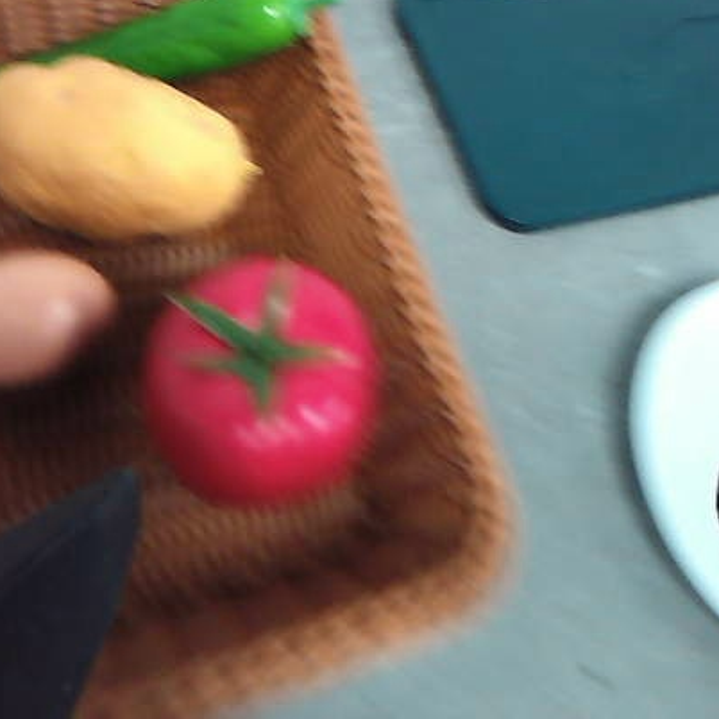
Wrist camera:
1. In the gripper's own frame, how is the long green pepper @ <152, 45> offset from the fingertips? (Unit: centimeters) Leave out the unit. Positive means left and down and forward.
[11.4, -4.8, 24.0]
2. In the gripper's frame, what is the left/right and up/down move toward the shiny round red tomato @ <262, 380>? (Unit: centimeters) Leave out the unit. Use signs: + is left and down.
[5.3, 4.2]
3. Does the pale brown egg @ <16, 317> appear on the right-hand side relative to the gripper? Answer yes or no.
no
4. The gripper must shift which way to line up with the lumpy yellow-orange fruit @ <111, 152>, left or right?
left
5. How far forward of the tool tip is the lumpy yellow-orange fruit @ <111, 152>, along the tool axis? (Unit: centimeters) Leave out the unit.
17.9
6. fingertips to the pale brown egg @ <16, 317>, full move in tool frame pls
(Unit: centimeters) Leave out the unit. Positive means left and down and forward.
[13.9, 3.3, 14.6]
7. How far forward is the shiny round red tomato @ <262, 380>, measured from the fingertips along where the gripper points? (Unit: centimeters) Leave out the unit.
11.9
